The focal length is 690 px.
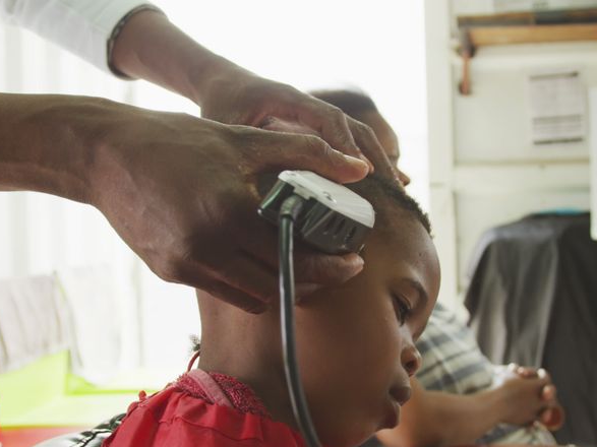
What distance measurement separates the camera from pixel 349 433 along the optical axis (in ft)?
2.05

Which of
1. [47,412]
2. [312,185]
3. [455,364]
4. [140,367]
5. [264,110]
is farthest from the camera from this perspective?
[140,367]

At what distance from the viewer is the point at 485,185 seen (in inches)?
119

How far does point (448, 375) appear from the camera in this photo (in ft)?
4.43

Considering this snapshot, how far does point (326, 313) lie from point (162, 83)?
37 centimetres

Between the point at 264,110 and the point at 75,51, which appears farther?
the point at 75,51

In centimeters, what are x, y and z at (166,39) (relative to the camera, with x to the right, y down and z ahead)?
(-15, -21, 80)

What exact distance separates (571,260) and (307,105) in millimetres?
2062

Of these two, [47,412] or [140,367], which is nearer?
[47,412]

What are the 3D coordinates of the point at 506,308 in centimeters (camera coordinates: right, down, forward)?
(76, 31, 246)

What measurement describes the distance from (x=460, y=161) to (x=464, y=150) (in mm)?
50

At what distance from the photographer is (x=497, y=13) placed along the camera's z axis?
2653mm

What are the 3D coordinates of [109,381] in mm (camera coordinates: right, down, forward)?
(-759, 640, 2867)

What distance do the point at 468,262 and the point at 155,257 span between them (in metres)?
2.52

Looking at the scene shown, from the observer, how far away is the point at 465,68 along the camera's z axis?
296 cm

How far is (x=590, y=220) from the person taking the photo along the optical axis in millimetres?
2608

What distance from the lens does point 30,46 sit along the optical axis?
2767mm

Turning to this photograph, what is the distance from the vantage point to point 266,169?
1.38ft

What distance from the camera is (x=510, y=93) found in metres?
3.02

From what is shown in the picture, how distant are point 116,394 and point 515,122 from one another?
200cm

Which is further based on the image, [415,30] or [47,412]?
[415,30]

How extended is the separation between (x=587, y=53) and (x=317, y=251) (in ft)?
9.55

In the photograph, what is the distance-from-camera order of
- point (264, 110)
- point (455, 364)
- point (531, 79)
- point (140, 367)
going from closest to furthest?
point (264, 110) → point (455, 364) → point (531, 79) → point (140, 367)
